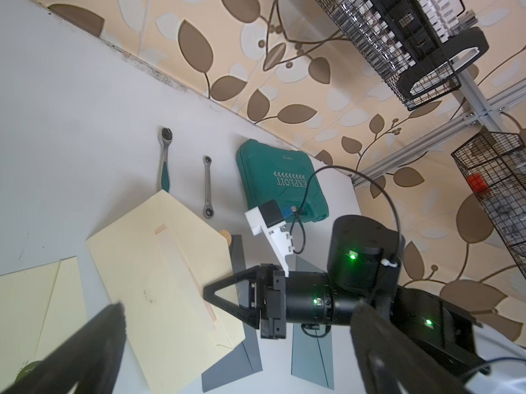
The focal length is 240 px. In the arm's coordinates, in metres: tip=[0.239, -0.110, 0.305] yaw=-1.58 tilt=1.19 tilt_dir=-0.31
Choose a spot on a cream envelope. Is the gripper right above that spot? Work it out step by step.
Cream envelope: pixel (19, 312)
Going straight down, the gripper lands at: (98, 348)
Offset right in the image ≈ -0.091 m
Offset up in the image ≈ 0.031 m
Image right, in the arm's axes = (cos(yaw), sin(yaw)) = (cos(-1.58), sin(-1.58)) = (-0.009, -1.000)
Image up, in the arm's axes = (-sin(yaw), cos(yaw)) = (1.000, -0.009)
Move = offset right × image right + offset up × image up = -0.091 × (-0.009, -1.000) + 0.031 × (1.000, -0.009) = (0.032, 0.091) m
Target = tip + move = (0.239, -0.110) + (0.032, 0.091) = (0.271, -0.019) m
Distance to move = √(0.032² + 0.091²) = 0.096 m
Lined up (within 0.02 m)? 0.096 ≥ 0.02, so no
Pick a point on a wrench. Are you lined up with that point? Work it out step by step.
Wrench: pixel (208, 212)
Going straight down, the gripper lands at: (98, 348)
Offset right in the image ≈ 0.132 m
Offset up in the image ≈ 0.217 m
Image right, in the arm's axes = (cos(yaw), sin(yaw)) = (cos(-1.58), sin(-1.58)) = (-0.009, -1.000)
Image up, in the arm's axes = (-sin(yaw), cos(yaw)) = (1.000, -0.009)
Move = offset right × image right + offset up × image up = 0.132 × (-0.009, -1.000) + 0.217 × (1.000, -0.009) = (0.216, -0.134) m
Target = tip + move = (0.239, -0.110) + (0.216, -0.134) = (0.455, -0.244) m
Distance to move = √(0.216² + (-0.134)²) = 0.254 m
Lined up (within 0.02 m)? 0.254 ≥ 0.02, so no
